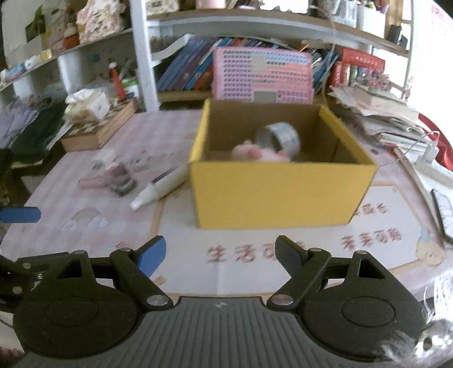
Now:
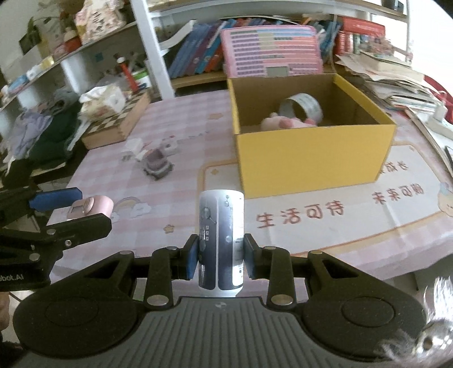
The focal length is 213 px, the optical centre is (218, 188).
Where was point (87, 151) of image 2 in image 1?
[64, 153]
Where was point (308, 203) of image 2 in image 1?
[267, 241]
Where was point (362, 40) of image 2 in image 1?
[359, 73]
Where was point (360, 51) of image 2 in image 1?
[355, 84]
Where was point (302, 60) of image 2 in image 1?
[292, 88]
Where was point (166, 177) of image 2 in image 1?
[129, 194]
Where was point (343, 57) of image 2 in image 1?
[336, 88]
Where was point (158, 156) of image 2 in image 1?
[122, 173]
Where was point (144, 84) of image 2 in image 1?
[132, 93]
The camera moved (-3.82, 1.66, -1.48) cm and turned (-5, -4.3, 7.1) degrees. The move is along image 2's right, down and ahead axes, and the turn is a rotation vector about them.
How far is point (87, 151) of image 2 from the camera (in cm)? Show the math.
Match in image 1: (64, 153)
Lens distortion: too large to triangulate
Depth ≈ 54.5 cm
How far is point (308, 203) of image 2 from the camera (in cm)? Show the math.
Match in image 1: (267, 241)
Lens distortion: too large to triangulate
Depth ≈ 29.9 cm
